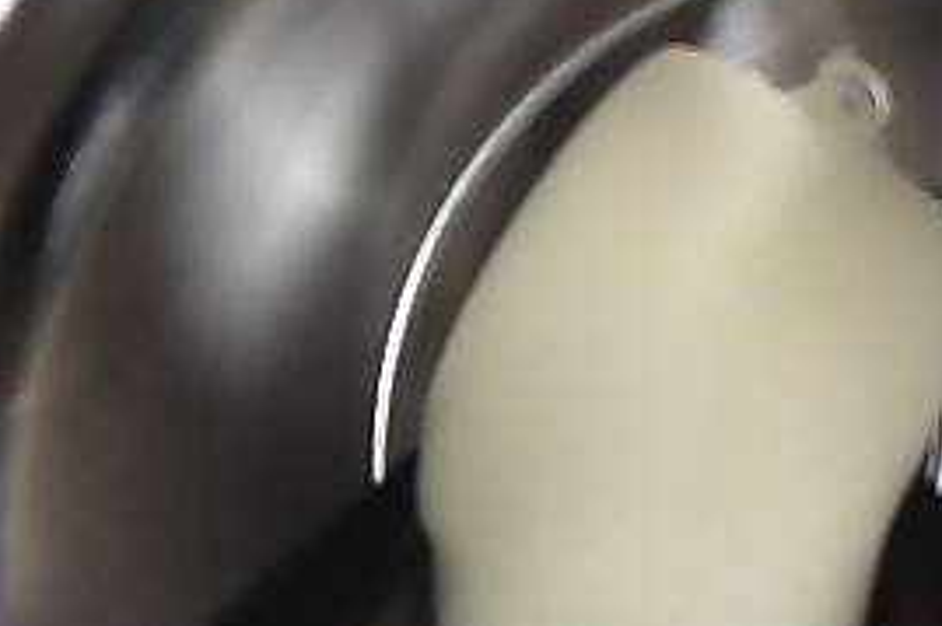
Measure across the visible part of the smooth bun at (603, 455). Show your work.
True span ≈ 3.2 cm
Endpoints: (428, 390), (877, 557)
Apparent span = √((877 − 428)² + (557 − 390)²) = 479 px
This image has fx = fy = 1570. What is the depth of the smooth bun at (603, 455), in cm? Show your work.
Distance = focal length × true span ÷ apparent span = 1570 × 3.2 ÷ 479 = 10.5 cm
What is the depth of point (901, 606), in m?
0.099
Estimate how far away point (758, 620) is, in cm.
10.3
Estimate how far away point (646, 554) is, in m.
0.104
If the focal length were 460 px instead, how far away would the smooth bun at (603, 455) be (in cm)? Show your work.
Distance = focal length × true span ÷ apparent span = 460 × 3.2 ÷ 479 = 3.1 cm
